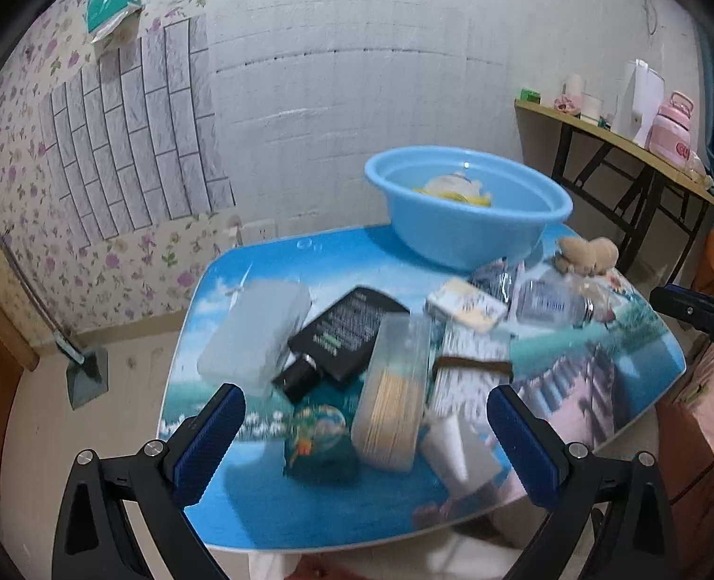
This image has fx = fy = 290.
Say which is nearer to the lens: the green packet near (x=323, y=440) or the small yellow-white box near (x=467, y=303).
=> green packet
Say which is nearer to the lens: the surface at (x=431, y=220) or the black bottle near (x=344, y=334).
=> black bottle near (x=344, y=334)
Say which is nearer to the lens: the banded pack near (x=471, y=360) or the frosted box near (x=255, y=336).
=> banded pack
